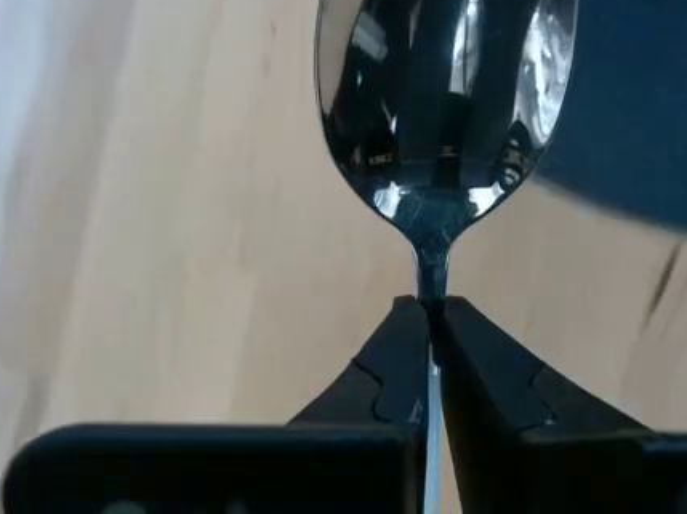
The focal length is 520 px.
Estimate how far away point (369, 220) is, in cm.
18.2
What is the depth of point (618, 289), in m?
0.160
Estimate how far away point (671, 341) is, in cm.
15.5
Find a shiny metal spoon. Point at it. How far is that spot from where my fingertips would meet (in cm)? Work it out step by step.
Where the fingertips would meet: at (413, 321), depth ≈ 11.0 cm
Shiny metal spoon: at (449, 82), depth ≈ 9.7 cm
Forward = object depth - fingertip depth = 9.7 - 11.0 = -1.3 cm
Right of the fingertips ≈ 0.6 cm
Down from the fingertips ≈ -4.7 cm
Distance = √(forward² + right² + down²) = √((-1.3)² + 0.6² + (-4.7)²) = 4.9 cm
